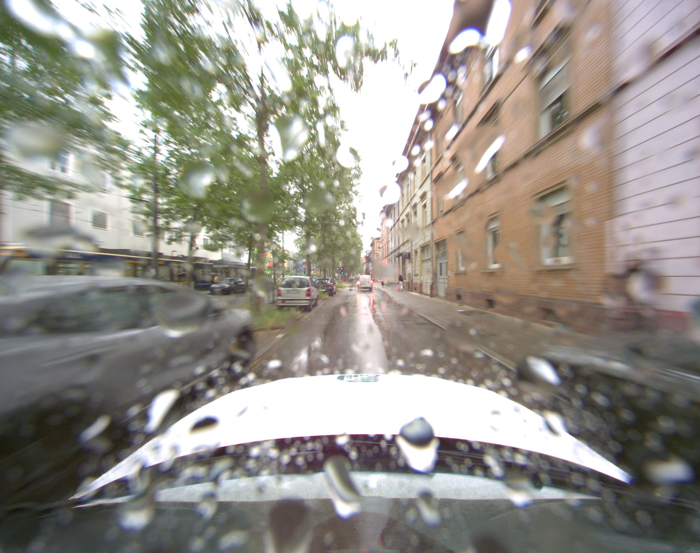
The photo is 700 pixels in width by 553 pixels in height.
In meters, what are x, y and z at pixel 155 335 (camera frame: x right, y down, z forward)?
(-1.87, 0.56, 2.46)

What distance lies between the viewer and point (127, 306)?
7.57 ft

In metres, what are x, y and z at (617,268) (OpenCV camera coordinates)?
(4.25, -0.10, 4.24)

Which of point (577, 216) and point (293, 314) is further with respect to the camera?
point (293, 314)

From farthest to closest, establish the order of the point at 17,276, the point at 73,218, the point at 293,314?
the point at 73,218
the point at 293,314
the point at 17,276

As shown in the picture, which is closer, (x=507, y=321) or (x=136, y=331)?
(x=136, y=331)

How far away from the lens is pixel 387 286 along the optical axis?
1460 inches

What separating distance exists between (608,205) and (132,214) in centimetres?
3470

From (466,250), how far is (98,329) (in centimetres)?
1207

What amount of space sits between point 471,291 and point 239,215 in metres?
9.47

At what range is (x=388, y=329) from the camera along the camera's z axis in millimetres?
7597

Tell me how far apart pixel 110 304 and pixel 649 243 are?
738 cm

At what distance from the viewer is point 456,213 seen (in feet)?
41.4

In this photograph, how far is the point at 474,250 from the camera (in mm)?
10929

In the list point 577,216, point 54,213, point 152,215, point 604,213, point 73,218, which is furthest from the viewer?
point 73,218

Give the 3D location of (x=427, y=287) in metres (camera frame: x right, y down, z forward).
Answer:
(5.27, 0.93, 19.14)

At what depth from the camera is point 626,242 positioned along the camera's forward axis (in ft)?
15.6

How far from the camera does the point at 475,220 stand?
1072 centimetres

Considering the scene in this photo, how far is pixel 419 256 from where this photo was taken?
20463 mm

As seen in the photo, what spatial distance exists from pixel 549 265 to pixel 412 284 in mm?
16286

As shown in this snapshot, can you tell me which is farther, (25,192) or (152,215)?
(152,215)

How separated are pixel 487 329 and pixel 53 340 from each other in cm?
747

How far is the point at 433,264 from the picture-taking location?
54.5ft
